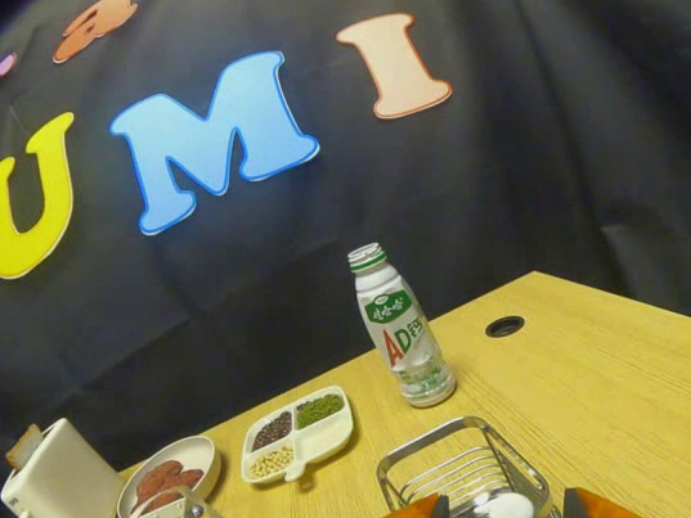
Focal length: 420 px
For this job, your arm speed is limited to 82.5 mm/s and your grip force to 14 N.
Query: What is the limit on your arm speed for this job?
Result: 82.5 mm/s
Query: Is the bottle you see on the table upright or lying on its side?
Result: Upright
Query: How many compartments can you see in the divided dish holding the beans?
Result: The divided dish has four compartments.
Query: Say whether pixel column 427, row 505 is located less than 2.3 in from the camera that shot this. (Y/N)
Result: N
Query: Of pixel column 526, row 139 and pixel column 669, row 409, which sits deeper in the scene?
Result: pixel column 526, row 139
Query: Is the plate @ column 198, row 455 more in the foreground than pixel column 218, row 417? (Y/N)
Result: Y
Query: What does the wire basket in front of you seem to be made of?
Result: Shiny metal
